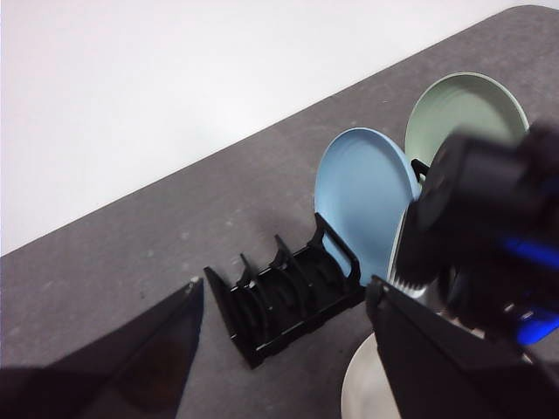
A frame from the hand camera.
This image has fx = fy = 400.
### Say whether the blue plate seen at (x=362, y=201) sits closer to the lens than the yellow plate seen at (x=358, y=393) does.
No.

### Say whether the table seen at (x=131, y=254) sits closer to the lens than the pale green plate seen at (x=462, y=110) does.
No.

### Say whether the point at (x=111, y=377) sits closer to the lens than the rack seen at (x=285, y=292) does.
Yes.

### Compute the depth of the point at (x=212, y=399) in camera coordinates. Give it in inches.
~19.1 inches.

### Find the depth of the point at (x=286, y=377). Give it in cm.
~48.3 centimeters.

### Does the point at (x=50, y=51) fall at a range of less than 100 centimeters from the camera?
Yes.

